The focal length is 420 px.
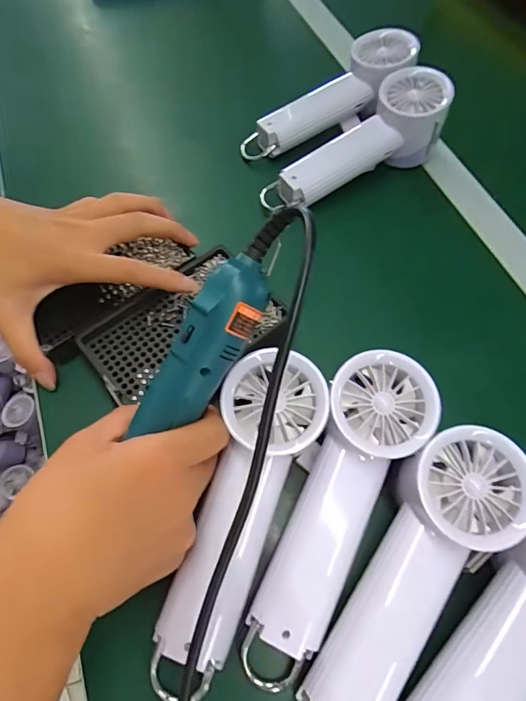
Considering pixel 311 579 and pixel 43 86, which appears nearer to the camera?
pixel 311 579

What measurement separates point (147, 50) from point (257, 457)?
2.630 feet

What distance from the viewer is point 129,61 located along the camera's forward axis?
0.722 meters

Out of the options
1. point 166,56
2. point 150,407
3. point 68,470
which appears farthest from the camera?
point 166,56

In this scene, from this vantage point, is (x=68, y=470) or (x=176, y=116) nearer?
(x=68, y=470)

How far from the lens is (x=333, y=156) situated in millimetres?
379

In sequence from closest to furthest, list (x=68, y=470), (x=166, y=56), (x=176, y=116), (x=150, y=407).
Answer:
(x=68, y=470), (x=150, y=407), (x=166, y=56), (x=176, y=116)

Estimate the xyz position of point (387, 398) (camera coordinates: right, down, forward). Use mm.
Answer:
(74, 28, 248)

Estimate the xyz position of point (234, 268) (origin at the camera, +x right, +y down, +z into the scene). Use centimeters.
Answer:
(-1.5, -4.3, 21.8)

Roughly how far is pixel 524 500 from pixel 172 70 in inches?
33.92

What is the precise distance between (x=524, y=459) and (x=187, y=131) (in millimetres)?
949

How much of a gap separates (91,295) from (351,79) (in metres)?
0.313

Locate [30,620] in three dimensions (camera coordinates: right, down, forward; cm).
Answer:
(-9.9, 11.5, 18.0)

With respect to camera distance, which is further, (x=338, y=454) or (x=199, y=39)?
(x=199, y=39)

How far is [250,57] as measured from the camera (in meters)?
0.744

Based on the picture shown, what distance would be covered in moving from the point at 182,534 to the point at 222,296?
120 millimetres

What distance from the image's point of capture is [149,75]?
2.572 ft

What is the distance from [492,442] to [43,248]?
0.307 m

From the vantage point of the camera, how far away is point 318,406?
0.815 ft

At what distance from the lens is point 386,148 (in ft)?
1.232

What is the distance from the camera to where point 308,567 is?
0.236 meters

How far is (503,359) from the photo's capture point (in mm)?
517

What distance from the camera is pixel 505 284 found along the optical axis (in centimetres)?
48.0
